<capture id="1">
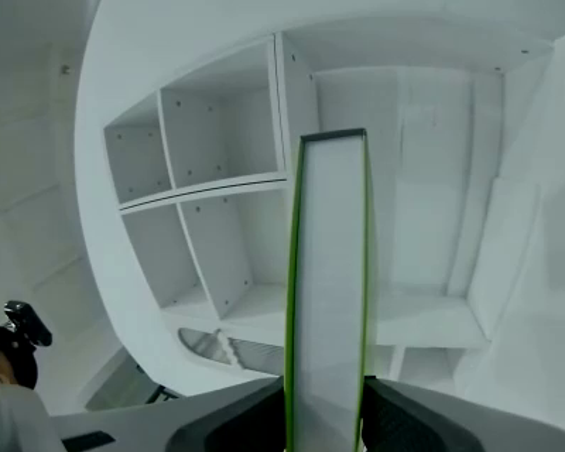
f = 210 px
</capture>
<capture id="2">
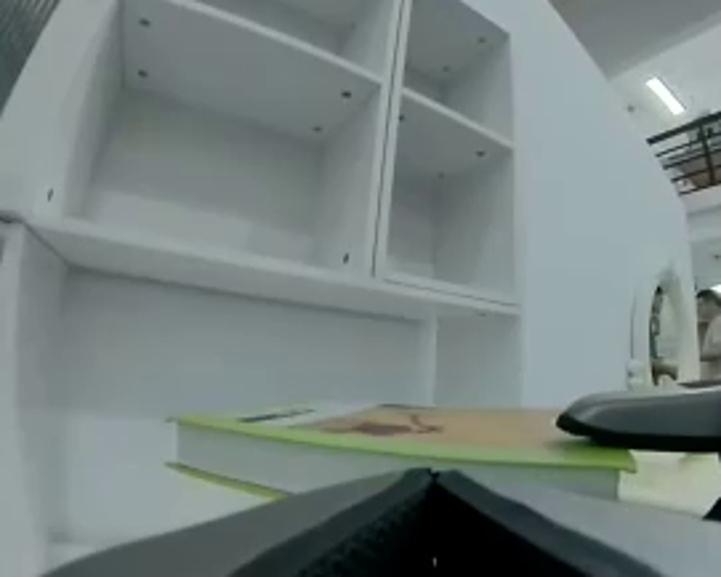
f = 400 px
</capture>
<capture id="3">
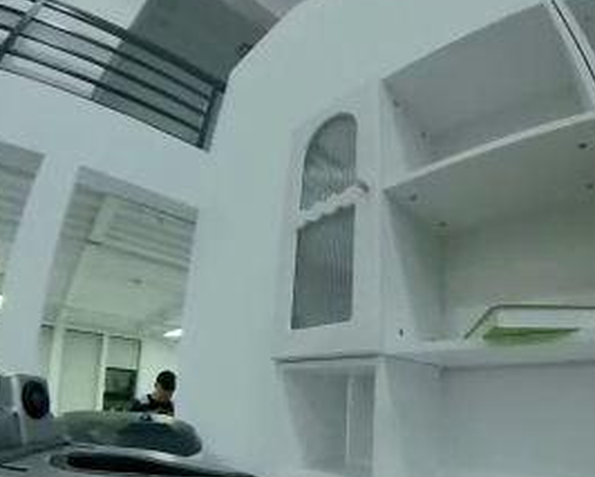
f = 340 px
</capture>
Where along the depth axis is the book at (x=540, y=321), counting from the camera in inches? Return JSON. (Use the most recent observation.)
{"value_in": 13.3}
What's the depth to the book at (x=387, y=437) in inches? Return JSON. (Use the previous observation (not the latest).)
{"value_in": 6.9}
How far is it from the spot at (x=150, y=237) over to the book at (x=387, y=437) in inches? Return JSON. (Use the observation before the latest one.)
{"value_in": 14.5}
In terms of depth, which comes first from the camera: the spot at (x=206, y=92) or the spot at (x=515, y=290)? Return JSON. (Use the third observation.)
{"value": "spot at (x=515, y=290)"}
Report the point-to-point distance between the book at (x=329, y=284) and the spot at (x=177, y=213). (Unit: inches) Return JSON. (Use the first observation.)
{"value_in": 36.3}
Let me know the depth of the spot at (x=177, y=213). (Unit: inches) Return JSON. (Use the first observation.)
{"value_in": 35.0}
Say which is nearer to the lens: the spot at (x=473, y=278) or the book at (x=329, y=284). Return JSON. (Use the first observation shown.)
{"value": "book at (x=329, y=284)"}
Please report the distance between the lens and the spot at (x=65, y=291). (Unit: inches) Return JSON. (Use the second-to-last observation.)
{"value_in": 22.1}
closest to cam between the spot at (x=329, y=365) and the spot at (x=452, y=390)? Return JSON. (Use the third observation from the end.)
{"value": "spot at (x=329, y=365)"}
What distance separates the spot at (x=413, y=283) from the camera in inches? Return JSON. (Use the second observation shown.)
{"value_in": 21.9}
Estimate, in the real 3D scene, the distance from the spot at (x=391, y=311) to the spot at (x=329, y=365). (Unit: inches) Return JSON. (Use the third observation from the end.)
{"value_in": 23.0}
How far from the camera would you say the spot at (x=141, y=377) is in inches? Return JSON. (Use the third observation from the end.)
{"value_in": 99.1}
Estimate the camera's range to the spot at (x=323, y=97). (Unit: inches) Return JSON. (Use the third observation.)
{"value_in": 58.3}
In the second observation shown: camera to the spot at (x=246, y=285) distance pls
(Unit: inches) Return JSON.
{"value_in": 23.7}
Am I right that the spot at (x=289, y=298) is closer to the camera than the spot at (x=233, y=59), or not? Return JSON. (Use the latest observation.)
{"value": true}
